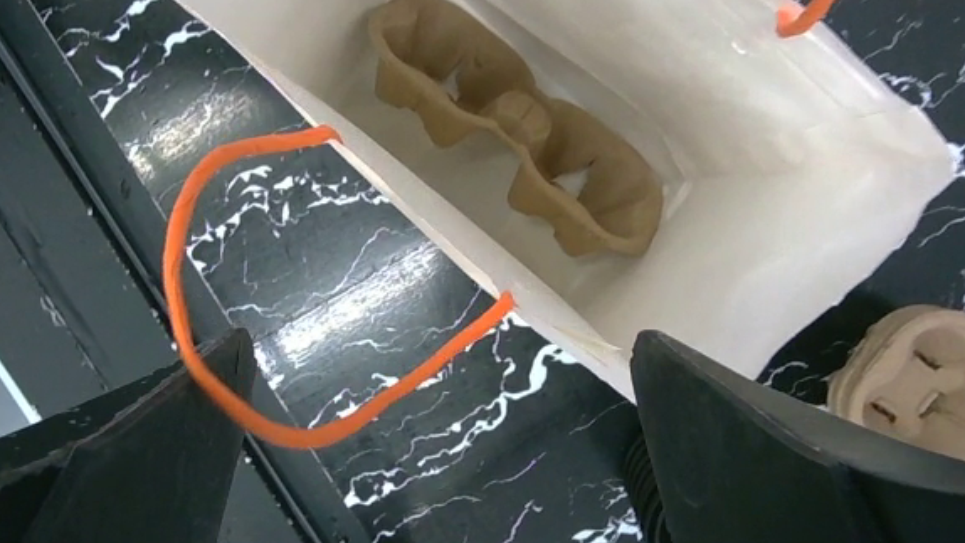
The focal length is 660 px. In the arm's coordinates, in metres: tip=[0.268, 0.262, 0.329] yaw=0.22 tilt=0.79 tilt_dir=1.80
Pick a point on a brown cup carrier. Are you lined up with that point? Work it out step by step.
Brown cup carrier: pixel (429, 42)
Going straight down, the gripper lands at: (453, 244)
Error right in the image ≈ -0.015 m
Error up in the image ≈ 0.135 m
Image right, in the arm's axes = (cos(yaw), sin(yaw)) = (cos(0.22), sin(0.22)) = (0.976, 0.218)
Image up, in the arm's axes = (-sin(yaw), cos(yaw)) = (-0.218, 0.976)
Move = error right * image right + error up * image up = -0.015 * (0.976, 0.218) + 0.135 * (-0.218, 0.976) = (-0.044, 0.128) m
New position = tip + move = (0.268, 0.262) + (-0.044, 0.128) = (0.224, 0.390) m
Distance to move = sqrt((-0.044)^2 + 0.128^2) = 0.135 m
Lined up (within 0.02 m)? 0.135 >= 0.02, so no
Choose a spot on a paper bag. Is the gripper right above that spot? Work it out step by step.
Paper bag: pixel (799, 170)
Going straight down, the gripper lands at: (453, 244)
Error right in the image ≈ 0.147 m
Error up in the image ≈ 0.042 m
Image right, in the arm's axes = (cos(yaw), sin(yaw)) = (cos(0.22), sin(0.22)) = (0.976, 0.218)
Image up, in the arm's axes = (-sin(yaw), cos(yaw)) = (-0.218, 0.976)
Move = error right * image right + error up * image up = 0.147 * (0.976, 0.218) + 0.042 * (-0.218, 0.976) = (0.134, 0.073) m
New position = tip + move = (0.268, 0.262) + (0.134, 0.073) = (0.402, 0.335) m
Distance to move = sqrt(0.134^2 + 0.073^2) = 0.153 m
Lined up (within 0.02 m)? 0.153 >= 0.02, so no
